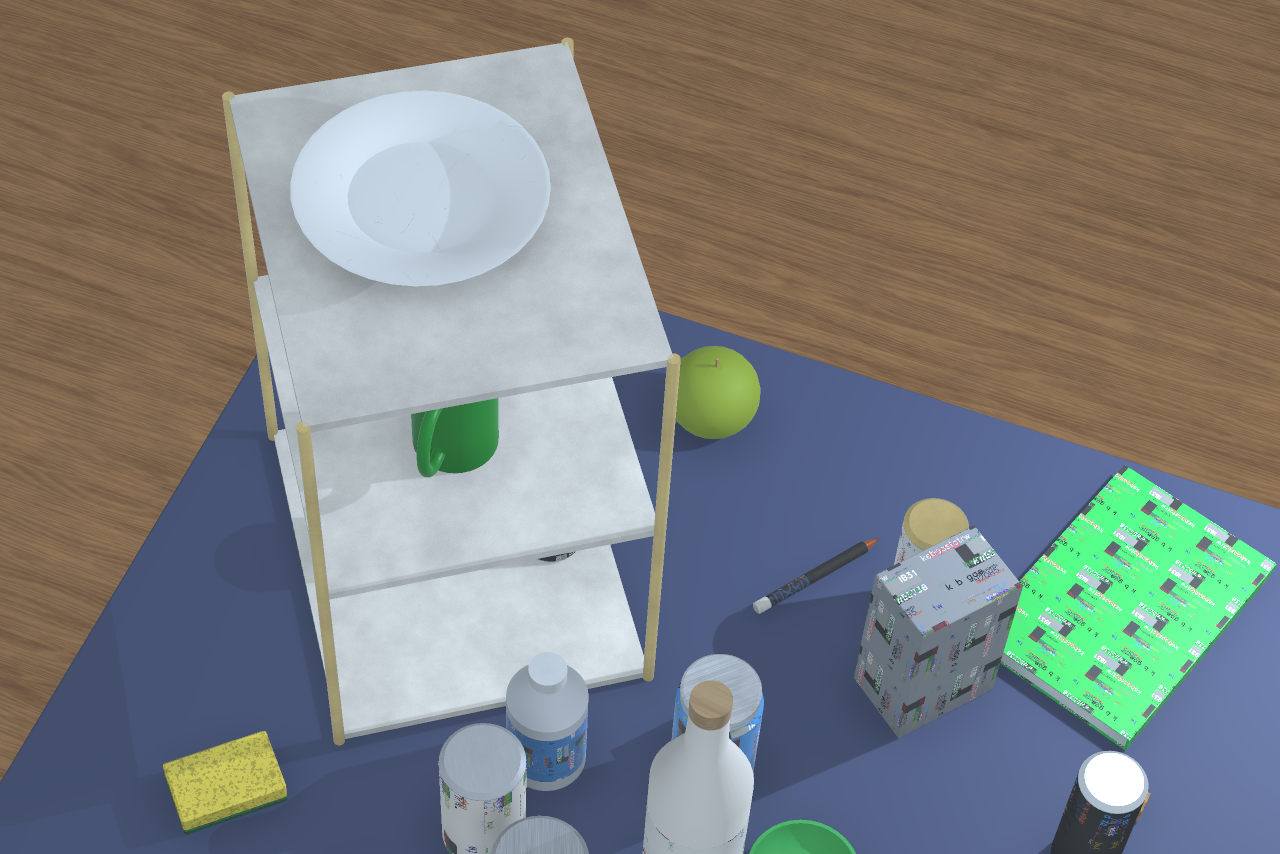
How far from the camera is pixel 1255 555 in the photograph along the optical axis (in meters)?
2.183

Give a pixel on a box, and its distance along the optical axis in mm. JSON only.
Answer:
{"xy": [936, 630], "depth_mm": 1959}

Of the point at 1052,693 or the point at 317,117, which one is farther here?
the point at 1052,693

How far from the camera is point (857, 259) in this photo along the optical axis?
334.5cm

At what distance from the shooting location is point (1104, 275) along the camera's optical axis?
3.345 m

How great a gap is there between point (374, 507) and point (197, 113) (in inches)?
64.70

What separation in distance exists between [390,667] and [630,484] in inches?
11.31

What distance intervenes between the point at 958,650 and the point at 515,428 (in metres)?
0.391

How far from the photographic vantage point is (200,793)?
2003 mm

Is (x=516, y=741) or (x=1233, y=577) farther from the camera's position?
(x=1233, y=577)

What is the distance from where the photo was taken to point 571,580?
215.2 centimetres

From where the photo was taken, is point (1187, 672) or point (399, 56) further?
point (399, 56)

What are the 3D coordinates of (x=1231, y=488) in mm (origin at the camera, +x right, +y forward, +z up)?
(731, 3151, -76)

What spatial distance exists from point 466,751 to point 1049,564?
1.817 feet

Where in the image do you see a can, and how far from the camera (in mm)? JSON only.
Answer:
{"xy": [480, 786], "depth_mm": 1906}

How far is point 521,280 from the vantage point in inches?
70.72

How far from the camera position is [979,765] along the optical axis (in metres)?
2.072

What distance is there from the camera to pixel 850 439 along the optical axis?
88.97 inches

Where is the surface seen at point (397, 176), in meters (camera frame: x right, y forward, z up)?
(-0.175, 1.844, 0.181)
